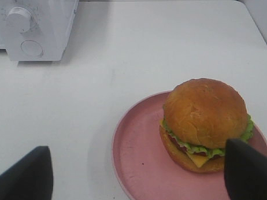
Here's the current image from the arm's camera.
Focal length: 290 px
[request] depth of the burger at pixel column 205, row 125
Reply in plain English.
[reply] In camera coordinates, the burger at pixel column 205, row 125 has a depth of 334 mm.
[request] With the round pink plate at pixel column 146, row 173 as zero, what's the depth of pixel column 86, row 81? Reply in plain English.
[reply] The range offset of pixel column 86, row 81 beyond the round pink plate at pixel column 146, row 173 is 120 mm.
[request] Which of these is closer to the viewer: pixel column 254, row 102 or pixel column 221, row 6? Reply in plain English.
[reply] For pixel column 254, row 102 versus pixel column 221, row 6, closer to the camera is pixel column 254, row 102.
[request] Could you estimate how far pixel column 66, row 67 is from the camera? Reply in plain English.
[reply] As far as I can tell, pixel column 66, row 67 is 532 mm from the camera.
